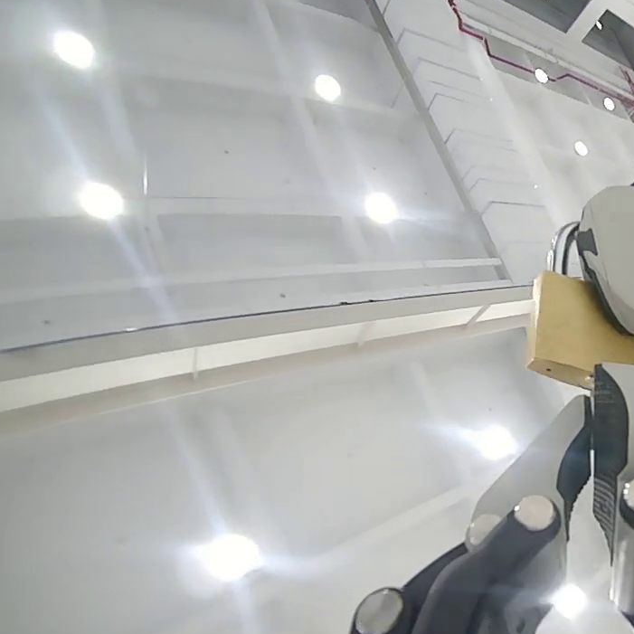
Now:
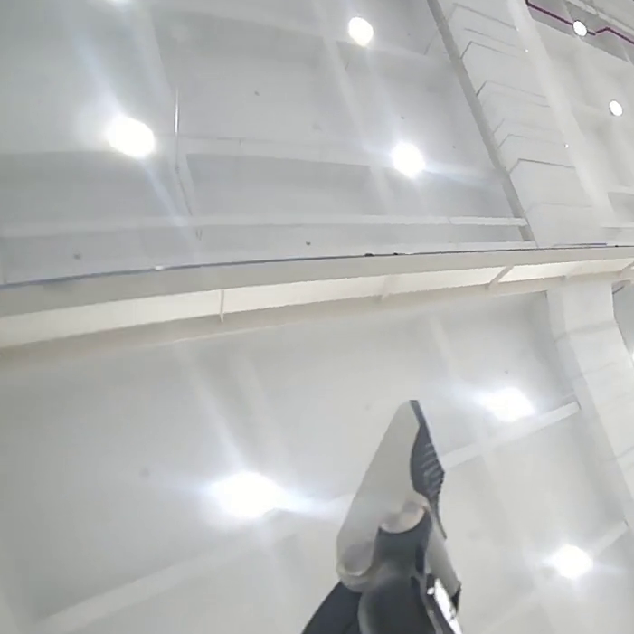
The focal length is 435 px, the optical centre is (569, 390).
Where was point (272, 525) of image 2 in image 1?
[253, 589]
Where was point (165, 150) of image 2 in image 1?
[134, 212]
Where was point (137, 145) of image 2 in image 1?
[106, 208]
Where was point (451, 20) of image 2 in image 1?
[416, 74]
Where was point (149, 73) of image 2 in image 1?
[118, 138]
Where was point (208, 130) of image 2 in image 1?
[178, 191]
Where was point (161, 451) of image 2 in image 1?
[136, 516]
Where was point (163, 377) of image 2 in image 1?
[136, 440]
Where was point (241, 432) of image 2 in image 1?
[219, 491]
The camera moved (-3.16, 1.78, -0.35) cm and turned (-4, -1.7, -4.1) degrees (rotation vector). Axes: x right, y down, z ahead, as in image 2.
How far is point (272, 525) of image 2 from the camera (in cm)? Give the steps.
Same point in image 1: (253, 589)
Lens distortion: too large to triangulate
Estimated depth ≈ 221.5 cm
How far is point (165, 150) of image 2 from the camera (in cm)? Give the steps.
Same point in image 1: (134, 212)
Lens distortion: too large to triangulate
Estimated depth ≈ 240.1 cm
